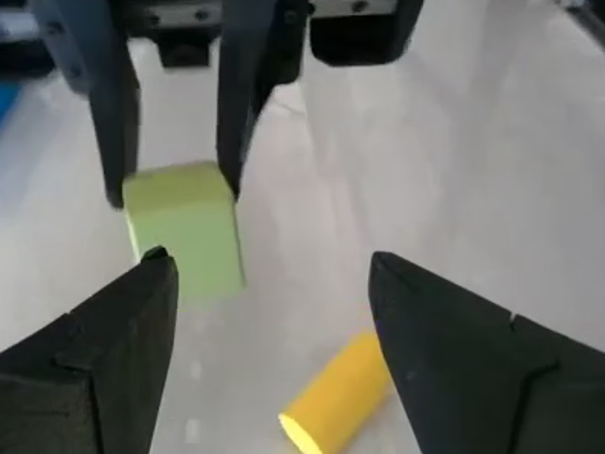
Input: Suppose a cable pulls the light green block seen at (181, 205) and the yellow block seen at (323, 418) toward the lens at the same speed. Does the light green block seen at (181, 205) arrive first? Answer in JSON.
Output: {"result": "yes"}
Input: Spin the picture a full turn in its own plane. Which side of the yellow block seen at (323, 418) is the light green block seen at (181, 205) on then, right or left? Answer in JSON.
Output: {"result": "left"}
Input: In a horizontally mirrored copy of this shot, the yellow block seen at (323, 418) sits on which side of the light green block seen at (181, 205), right or left? Answer in JSON.
Output: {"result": "left"}
